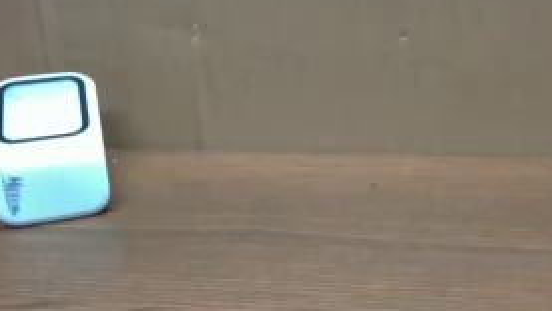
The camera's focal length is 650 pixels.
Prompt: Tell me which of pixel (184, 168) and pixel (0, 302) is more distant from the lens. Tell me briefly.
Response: Farther: pixel (184, 168)

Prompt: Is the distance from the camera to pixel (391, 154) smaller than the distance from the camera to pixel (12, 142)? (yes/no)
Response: No

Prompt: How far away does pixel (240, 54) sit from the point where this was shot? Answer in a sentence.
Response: It's roughly 61.7 cm from the lens.

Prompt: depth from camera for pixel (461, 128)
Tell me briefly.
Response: About 61.3 cm.

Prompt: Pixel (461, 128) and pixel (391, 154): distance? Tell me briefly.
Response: Close to 7.1 cm.

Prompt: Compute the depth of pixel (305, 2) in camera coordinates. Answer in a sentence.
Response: Pixel (305, 2) sits about 58.8 cm away.

